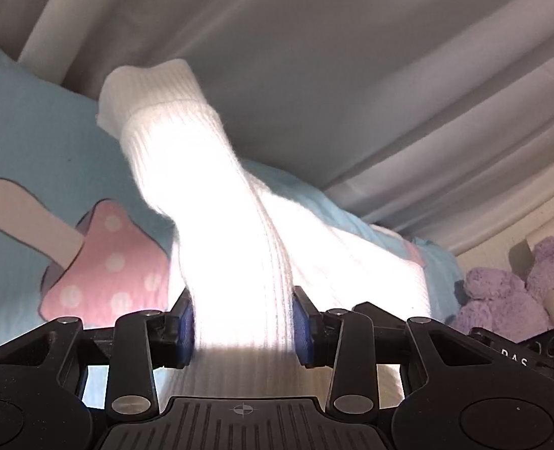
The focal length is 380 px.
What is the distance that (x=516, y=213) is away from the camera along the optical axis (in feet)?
2.296

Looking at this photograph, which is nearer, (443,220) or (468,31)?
(468,31)

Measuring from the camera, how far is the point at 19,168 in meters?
0.212

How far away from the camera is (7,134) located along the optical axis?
213mm

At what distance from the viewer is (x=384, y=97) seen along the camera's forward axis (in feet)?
1.484

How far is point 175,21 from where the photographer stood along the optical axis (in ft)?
1.056

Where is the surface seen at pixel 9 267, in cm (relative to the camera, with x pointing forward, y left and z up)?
(18.2, 15.5, -2.7)

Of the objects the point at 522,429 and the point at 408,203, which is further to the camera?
the point at 408,203

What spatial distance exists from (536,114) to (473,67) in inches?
7.29

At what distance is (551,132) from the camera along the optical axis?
53.1cm

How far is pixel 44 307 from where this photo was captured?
176mm

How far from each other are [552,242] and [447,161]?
0.878 ft

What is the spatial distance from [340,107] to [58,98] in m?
0.330

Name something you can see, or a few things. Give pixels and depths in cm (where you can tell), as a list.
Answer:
- curtain [342,22]: 34.9 cm
- white ribbed sock [210,219]
- purple teddy bear [539,290]: 56.2 cm

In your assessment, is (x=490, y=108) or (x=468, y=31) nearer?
(x=468, y=31)

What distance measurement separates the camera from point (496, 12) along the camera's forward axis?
342 millimetres

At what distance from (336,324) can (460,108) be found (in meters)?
0.492

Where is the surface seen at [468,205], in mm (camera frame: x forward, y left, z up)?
(730, -406, 37)
